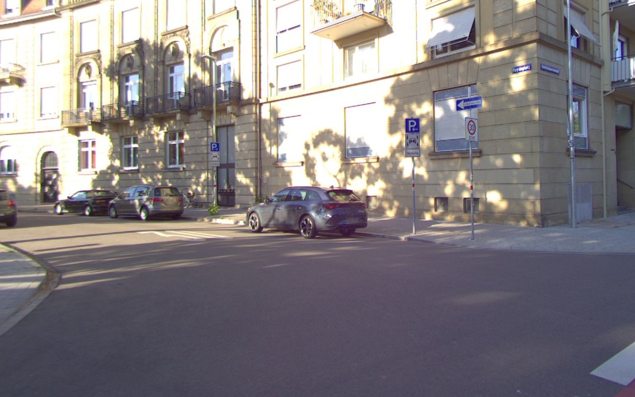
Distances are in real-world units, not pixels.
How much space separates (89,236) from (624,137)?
20.4m

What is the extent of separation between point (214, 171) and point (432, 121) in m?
14.0

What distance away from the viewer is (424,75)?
1561 centimetres

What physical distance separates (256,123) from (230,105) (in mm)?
1718

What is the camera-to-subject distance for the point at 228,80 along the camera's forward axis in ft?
74.9

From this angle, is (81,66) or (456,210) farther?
(81,66)

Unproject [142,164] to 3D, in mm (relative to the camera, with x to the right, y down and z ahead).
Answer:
(-11117, -2129, 29026)

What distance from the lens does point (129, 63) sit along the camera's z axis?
2956 cm

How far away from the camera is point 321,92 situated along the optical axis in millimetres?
19631

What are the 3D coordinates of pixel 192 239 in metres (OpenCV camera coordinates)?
(-3.28, 1.01, 12.03)

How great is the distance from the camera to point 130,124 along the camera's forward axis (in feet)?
93.9

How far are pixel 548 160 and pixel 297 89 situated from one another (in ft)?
38.4

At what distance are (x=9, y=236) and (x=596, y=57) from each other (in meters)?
20.2

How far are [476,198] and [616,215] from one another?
551 centimetres

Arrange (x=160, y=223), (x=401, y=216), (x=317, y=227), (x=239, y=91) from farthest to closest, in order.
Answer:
(x=239, y=91), (x=160, y=223), (x=401, y=216), (x=317, y=227)

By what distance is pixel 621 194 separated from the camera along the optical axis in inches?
705

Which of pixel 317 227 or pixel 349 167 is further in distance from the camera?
pixel 349 167

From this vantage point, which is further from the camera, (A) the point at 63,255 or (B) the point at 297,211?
(B) the point at 297,211

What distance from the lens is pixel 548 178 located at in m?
12.7

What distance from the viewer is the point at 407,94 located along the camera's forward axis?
16215 millimetres

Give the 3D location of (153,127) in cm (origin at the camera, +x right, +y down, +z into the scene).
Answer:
(-1026, -430, 2833)

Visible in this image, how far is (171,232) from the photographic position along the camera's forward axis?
13.7 meters

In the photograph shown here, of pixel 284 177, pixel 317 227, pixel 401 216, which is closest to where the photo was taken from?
pixel 317 227
